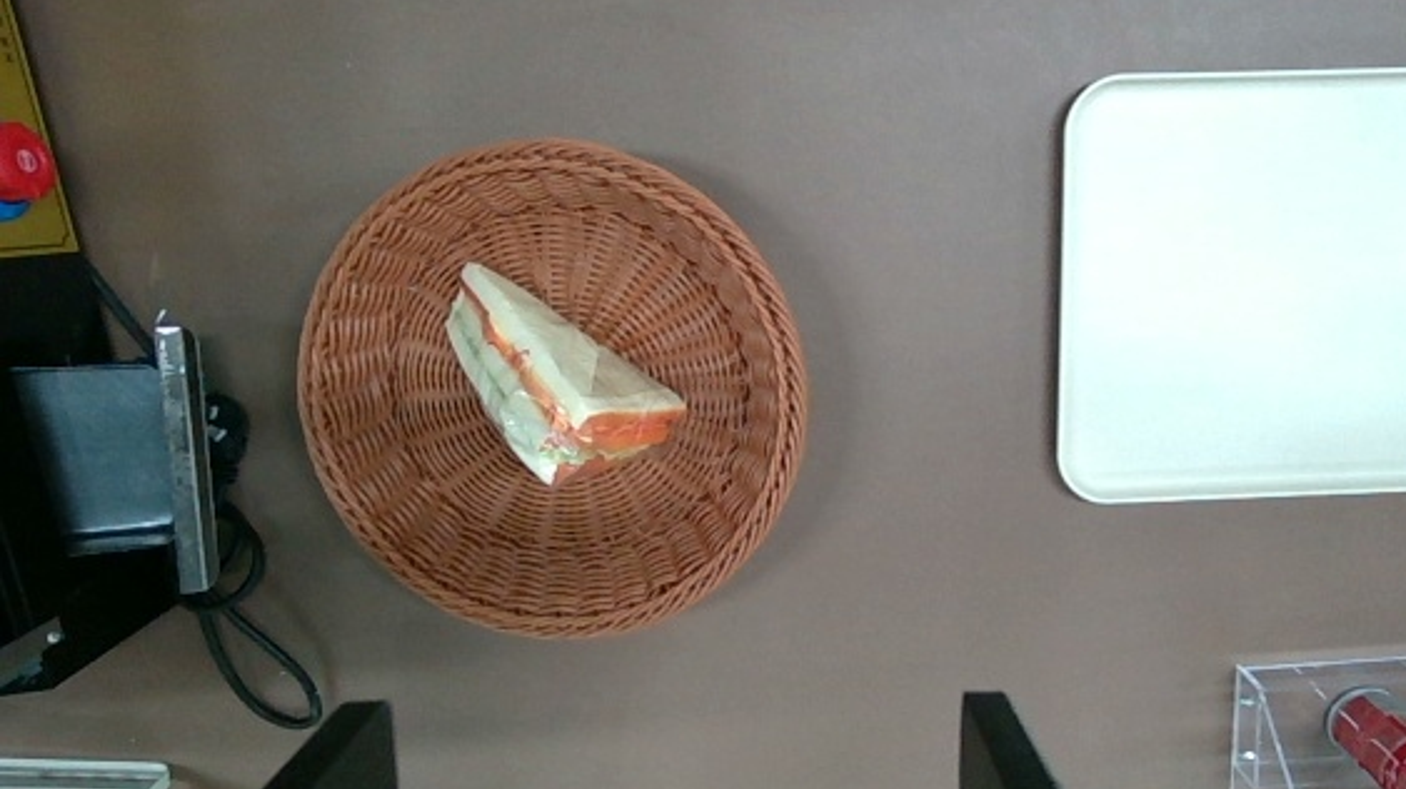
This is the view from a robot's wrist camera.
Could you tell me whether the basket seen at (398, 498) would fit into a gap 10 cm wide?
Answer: no
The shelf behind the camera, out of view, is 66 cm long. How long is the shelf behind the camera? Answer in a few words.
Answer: 66 cm
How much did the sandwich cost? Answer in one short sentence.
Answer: I can't tell the sandwich's price from the photo.
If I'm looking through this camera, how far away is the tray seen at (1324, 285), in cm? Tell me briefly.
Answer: 61.0 cm from the camera.
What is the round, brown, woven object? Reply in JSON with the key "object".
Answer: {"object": "wicker basket"}
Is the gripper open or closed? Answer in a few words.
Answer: It is open.
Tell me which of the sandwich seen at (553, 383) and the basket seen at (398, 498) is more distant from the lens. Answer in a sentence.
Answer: I think the basket.
